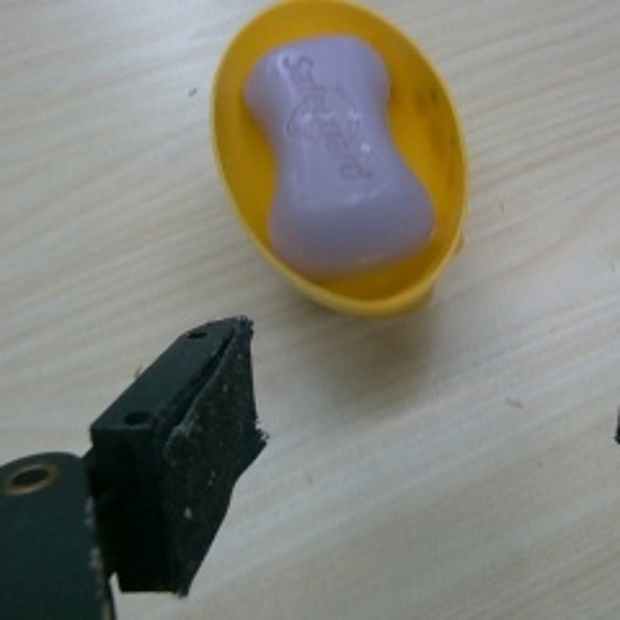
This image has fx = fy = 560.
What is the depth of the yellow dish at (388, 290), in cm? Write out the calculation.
True size ≈ 7.7 cm
Edges: (218, 157), (463, 157)
Apparent size = 463 - 218 = 245 px
Distance = focal length × true size / apparent size = 560 × 7.7 / 245 = 17.6 cm
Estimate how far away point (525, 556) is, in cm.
17.3
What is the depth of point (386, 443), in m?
0.188
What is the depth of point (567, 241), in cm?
22.2
